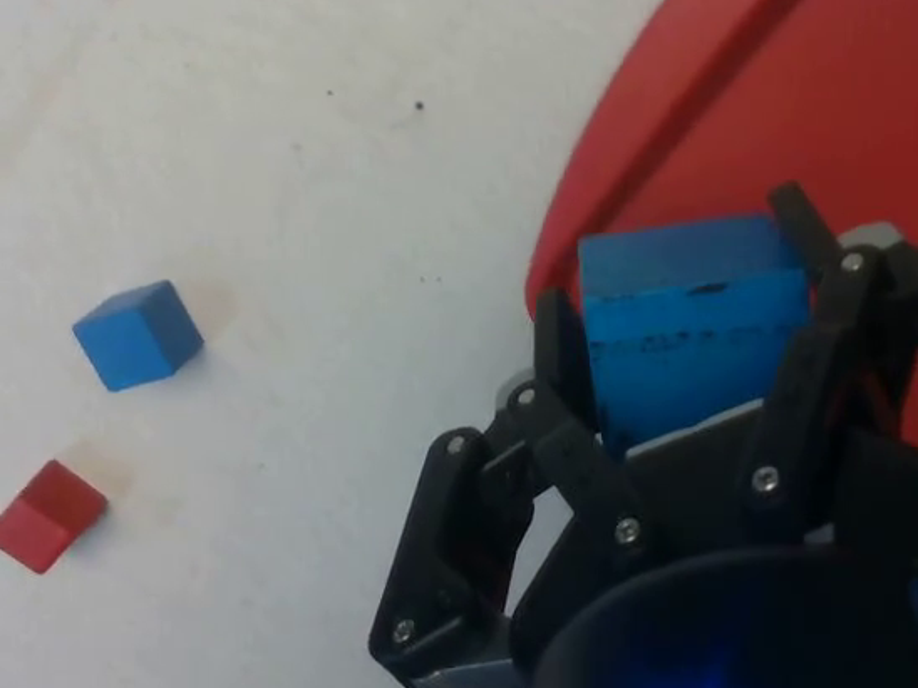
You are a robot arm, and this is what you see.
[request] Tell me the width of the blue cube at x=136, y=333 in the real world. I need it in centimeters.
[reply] 3.9
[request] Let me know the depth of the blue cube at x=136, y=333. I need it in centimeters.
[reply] 37.1
